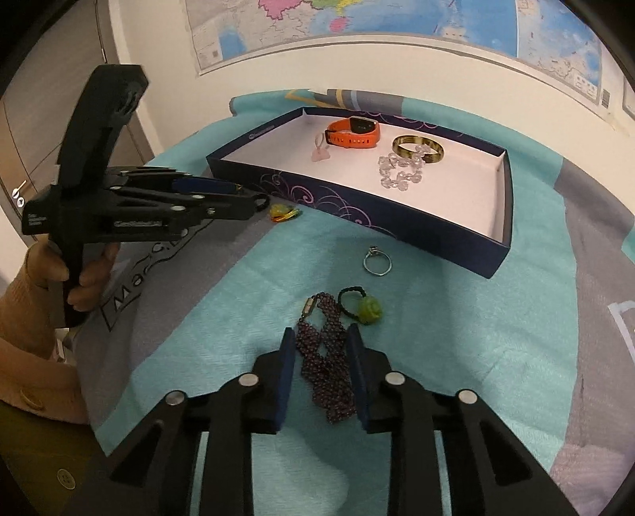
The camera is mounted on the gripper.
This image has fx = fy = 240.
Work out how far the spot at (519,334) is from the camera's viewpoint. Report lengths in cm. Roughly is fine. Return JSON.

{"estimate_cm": 11}

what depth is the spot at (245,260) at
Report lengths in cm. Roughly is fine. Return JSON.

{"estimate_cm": 17}

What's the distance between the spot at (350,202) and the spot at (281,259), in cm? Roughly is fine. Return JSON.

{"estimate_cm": 6}

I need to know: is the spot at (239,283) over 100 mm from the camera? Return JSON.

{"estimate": true}

